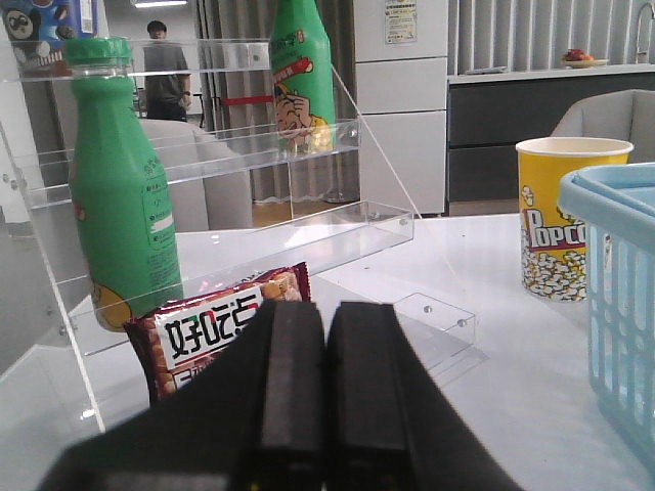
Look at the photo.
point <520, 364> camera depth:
47.8 cm.
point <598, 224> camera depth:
32.4 cm.
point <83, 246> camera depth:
36.5 cm.
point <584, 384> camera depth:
44.4 cm.
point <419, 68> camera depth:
328.6 cm.
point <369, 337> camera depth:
9.8 cm.
